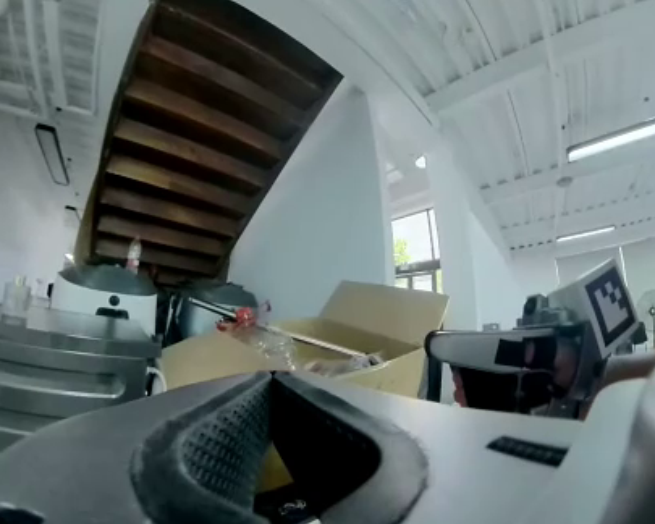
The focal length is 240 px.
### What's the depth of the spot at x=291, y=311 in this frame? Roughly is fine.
1.6 meters

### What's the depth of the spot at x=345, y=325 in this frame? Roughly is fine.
1.1 meters

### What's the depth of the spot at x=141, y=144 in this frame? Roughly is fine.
1.2 meters

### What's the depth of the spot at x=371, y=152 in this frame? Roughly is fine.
1.4 meters

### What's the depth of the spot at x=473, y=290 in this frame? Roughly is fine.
1.6 meters

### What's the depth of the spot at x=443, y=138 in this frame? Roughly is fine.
1.9 meters

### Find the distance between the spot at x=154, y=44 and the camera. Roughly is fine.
0.8 meters

